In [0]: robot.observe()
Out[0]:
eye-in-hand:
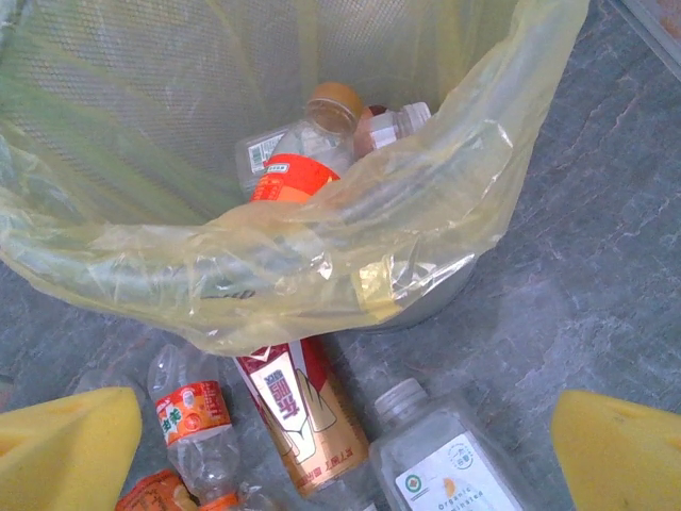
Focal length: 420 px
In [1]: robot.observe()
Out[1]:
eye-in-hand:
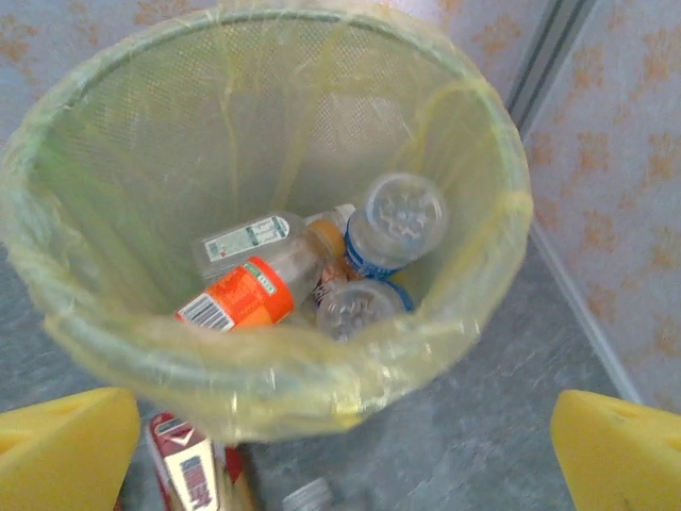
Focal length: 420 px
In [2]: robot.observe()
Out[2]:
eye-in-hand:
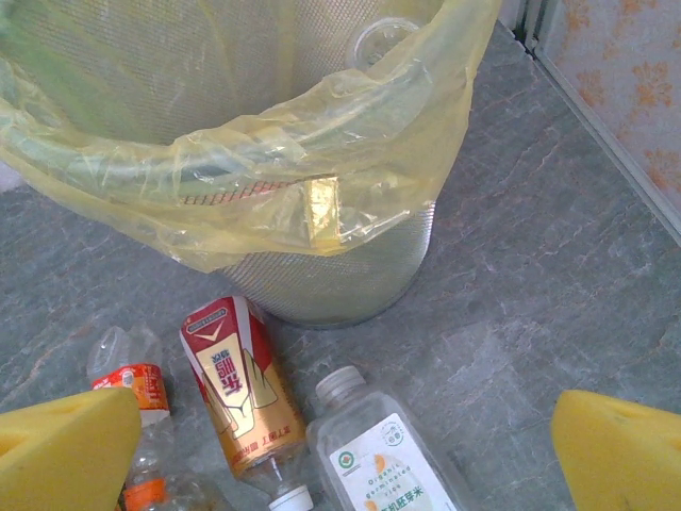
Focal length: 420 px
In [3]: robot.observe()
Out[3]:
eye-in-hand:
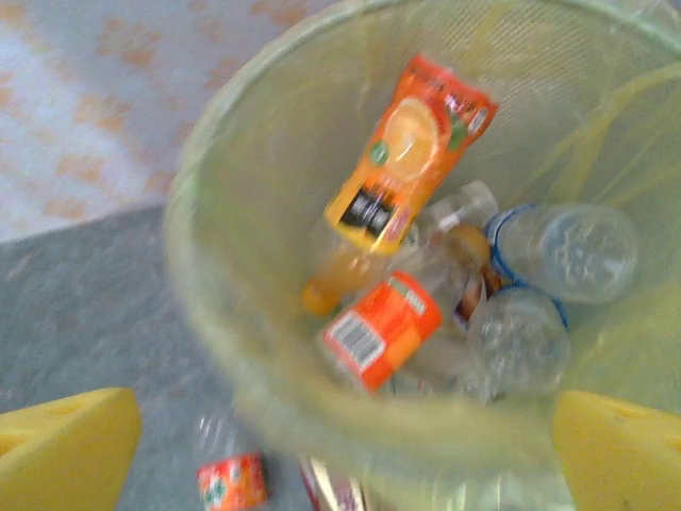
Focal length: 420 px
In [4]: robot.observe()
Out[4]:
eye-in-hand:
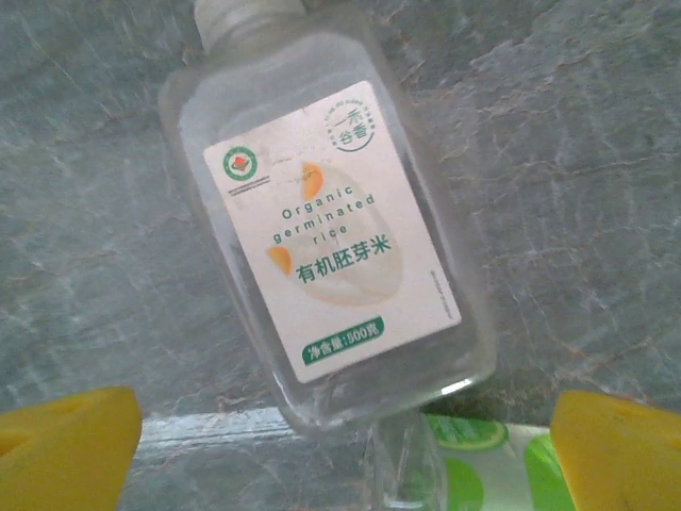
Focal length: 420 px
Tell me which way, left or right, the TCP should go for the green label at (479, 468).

The answer is right.

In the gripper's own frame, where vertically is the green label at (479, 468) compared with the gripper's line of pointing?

Shift 6.6 centimetres down to line up.

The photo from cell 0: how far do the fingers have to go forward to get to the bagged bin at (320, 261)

The bagged bin at (320, 261) is 2.7 centimetres ahead.

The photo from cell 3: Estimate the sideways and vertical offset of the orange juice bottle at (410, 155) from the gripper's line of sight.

Slide 4.0 centimetres right and 1.4 centimetres up.

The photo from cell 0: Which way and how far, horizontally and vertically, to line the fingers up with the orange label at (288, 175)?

Just 3.5 centimetres left and 0.1 centimetres up.

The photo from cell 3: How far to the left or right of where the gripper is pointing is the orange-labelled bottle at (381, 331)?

About 2.5 centimetres right, I think.

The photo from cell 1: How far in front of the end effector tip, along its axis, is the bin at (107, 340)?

I'd say 5.8 centimetres.

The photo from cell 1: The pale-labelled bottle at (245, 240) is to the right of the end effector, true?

No.

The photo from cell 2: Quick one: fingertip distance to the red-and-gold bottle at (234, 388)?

The fingertips are 26.0 centimetres from the red-and-gold bottle at (234, 388).

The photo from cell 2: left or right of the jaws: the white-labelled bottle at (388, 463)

For the white-labelled bottle at (388, 463), it's right.

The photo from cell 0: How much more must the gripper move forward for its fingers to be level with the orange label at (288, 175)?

The orange label at (288, 175): 18.5 centimetres.

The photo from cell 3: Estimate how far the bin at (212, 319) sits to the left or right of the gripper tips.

Looks like 5.5 centimetres left.

